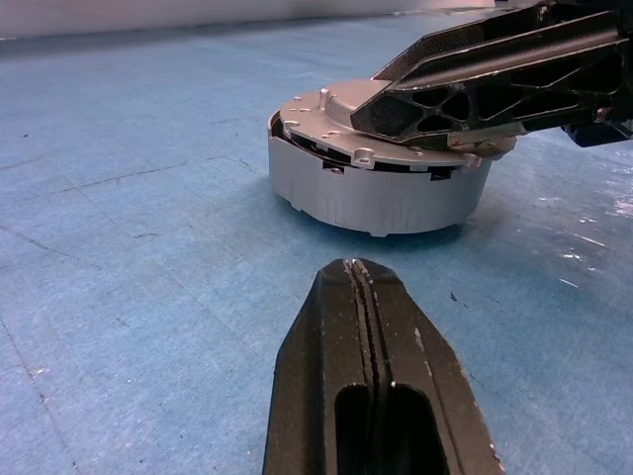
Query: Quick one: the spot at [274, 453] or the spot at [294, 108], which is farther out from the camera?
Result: the spot at [294, 108]
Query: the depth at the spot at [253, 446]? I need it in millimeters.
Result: 92 mm
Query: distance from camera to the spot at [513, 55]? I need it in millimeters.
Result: 109 mm
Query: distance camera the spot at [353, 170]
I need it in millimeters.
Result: 138 mm
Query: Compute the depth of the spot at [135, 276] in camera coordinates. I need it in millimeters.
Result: 139 mm
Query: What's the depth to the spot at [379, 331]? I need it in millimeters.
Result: 70 mm
